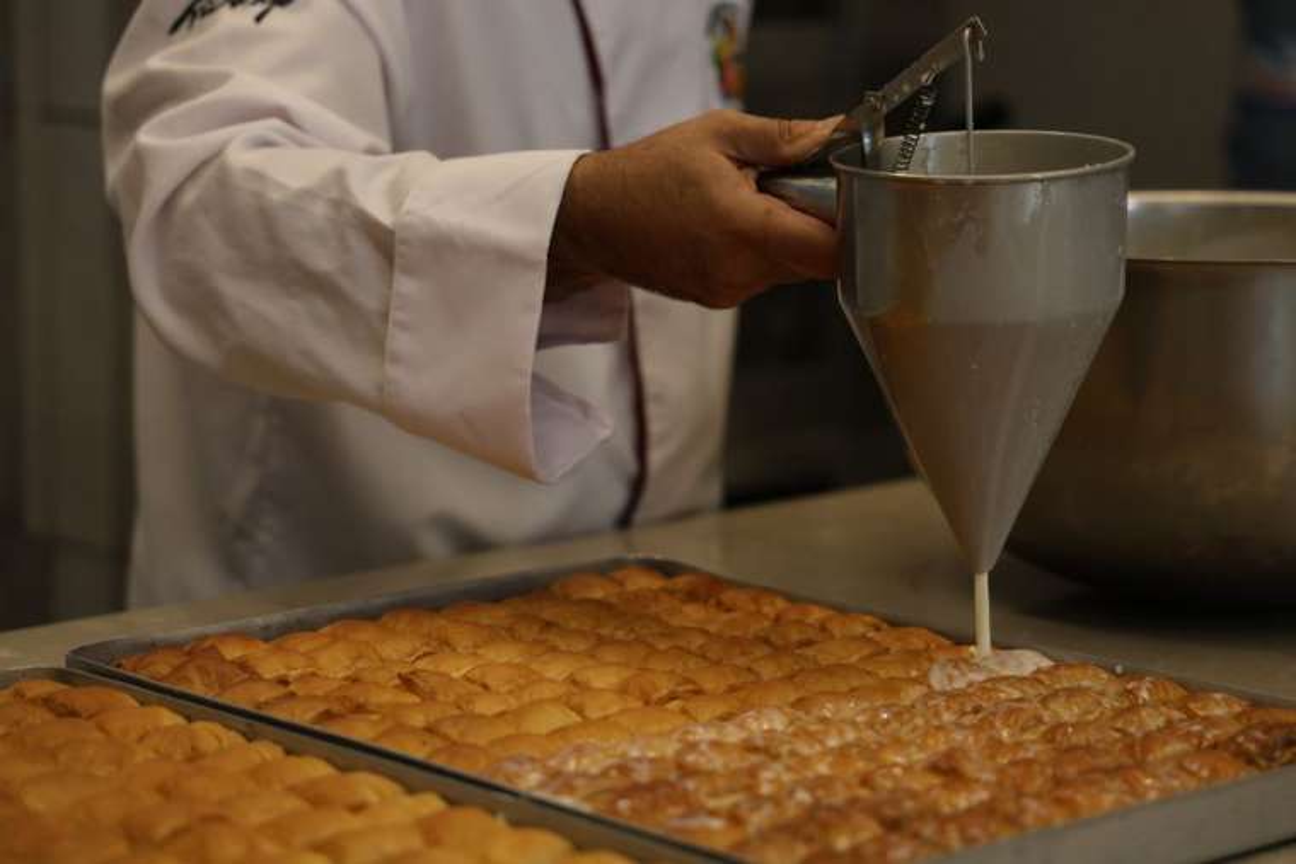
Input: How far is the conical funnel located at (983, 302) from where the picture was taken in feet?
Output: 5.3 feet, roughly.
Input: I want to know how far the metal lever on funnel located at (868, 125) is from the camera. In feet, please.
Output: That's 5.5 feet.
Input: Assess if point (908, 694) is at a larger distance from the camera than point (152, 472). (yes/no)
Output: No.
Input: How far away does point (1192, 614) sit from the point where this was shot in feet?
Output: Roughly 6.3 feet from the viewpoint.
Input: How far from the camera would you say point (1184, 639) is in feet?
Output: The depth is 6.2 feet.
Input: What's the length of the vector from the conical funnel located at (983, 302) to the metal lever on funnel located at (868, 125) in feet?
Output: About 0.4 feet apart.
